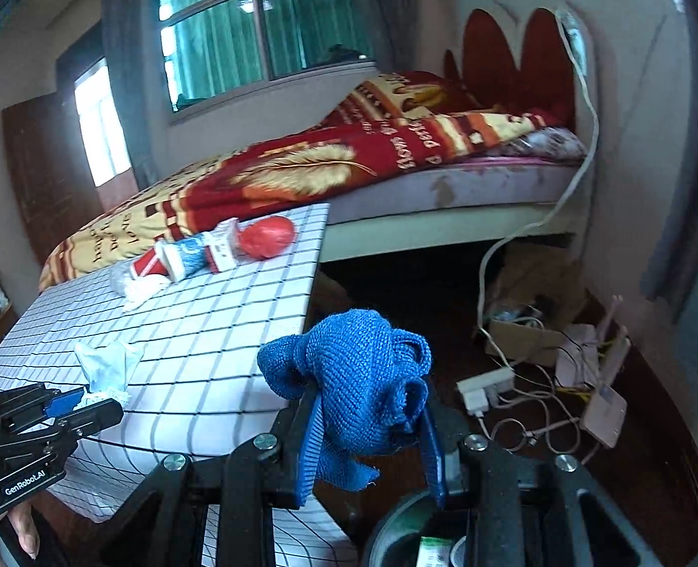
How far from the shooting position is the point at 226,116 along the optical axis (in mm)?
1843

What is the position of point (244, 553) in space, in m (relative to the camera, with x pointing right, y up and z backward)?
(-0.021, -0.050, -0.039)

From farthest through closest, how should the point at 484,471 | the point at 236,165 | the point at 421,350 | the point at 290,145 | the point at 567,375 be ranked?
the point at 290,145 > the point at 236,165 > the point at 567,375 > the point at 421,350 > the point at 484,471

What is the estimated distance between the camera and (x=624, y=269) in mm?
574

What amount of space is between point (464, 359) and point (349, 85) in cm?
186.6

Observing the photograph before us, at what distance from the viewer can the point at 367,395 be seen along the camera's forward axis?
0.314 feet

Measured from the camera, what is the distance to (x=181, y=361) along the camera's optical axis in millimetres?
285

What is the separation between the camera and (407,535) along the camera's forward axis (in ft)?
1.154

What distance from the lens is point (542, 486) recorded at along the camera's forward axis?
55 millimetres

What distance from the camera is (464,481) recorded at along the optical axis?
6.1 cm

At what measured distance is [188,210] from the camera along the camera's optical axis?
26.70 inches

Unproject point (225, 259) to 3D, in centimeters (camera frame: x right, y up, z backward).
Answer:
(-18.6, 3.7, -43.8)

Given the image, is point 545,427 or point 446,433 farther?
point 545,427

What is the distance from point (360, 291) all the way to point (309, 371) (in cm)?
100.6

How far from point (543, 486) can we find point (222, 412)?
0.228 metres

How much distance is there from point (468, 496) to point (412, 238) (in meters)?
0.724

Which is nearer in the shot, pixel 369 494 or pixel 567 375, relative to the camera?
pixel 369 494

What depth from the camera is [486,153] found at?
639mm

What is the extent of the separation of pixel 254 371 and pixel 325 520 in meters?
0.180

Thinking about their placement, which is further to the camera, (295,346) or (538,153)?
(538,153)

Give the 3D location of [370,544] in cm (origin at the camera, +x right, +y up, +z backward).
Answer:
(1.9, -29.3, -25.4)

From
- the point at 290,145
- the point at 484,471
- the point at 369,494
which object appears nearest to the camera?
the point at 484,471

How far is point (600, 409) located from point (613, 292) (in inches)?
14.14
